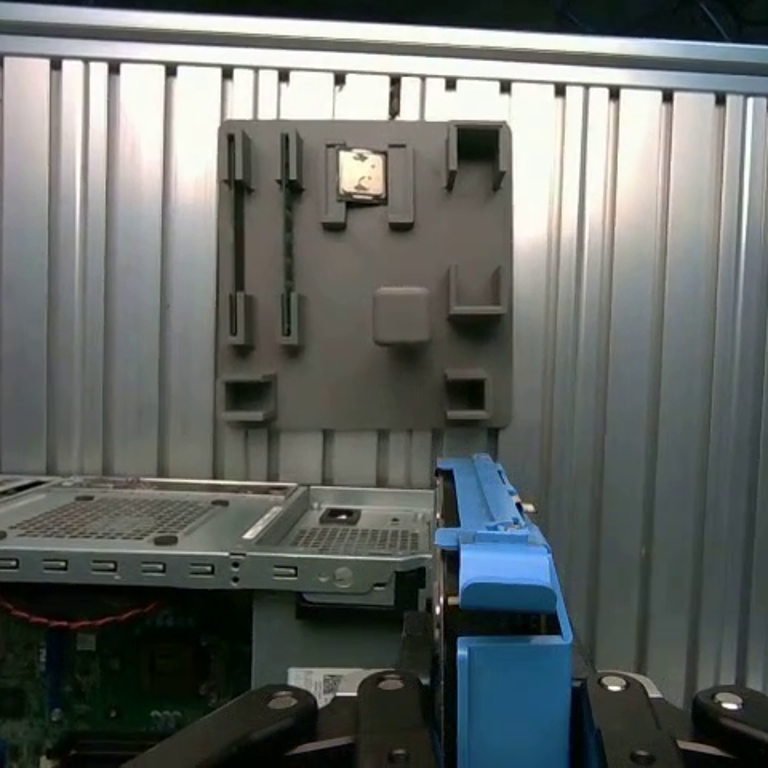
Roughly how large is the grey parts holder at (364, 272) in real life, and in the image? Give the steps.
Physical size ≈ 21.6 cm
Edge pixels: (364, 122), (364, 429)
Apparent size = 429 - 122 = 307 px
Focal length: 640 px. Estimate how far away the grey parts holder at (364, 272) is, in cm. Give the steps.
Distance from the camera = focal length × physical size / apparent size = 640 × 21.6 / 307 = 45.0 cm
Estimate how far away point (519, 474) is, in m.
0.46
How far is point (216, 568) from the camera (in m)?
0.29
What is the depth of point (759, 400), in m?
0.47
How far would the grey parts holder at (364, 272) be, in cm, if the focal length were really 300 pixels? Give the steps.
Distance from the camera = focal length × physical size / apparent size = 300 × 21.6 / 307 = 21.1 cm
